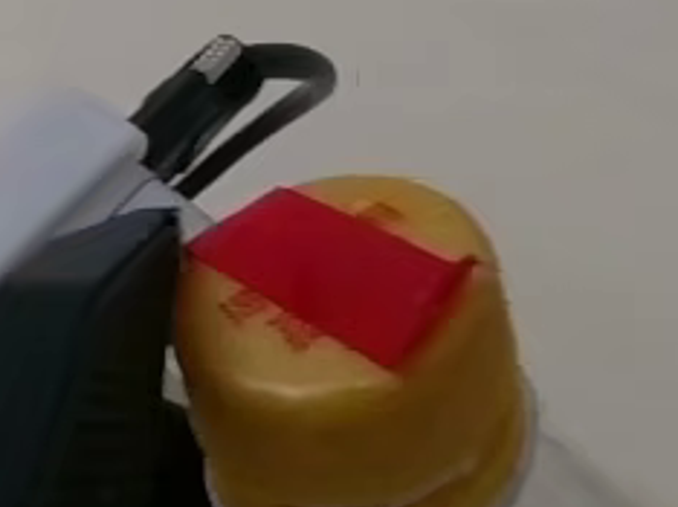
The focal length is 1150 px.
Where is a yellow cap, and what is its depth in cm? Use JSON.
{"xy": [366, 453], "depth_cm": 8.4}
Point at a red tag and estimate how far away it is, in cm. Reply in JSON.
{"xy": [352, 279], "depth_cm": 9.0}
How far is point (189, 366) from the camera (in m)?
0.091
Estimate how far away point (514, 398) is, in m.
0.094
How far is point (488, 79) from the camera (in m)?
0.418
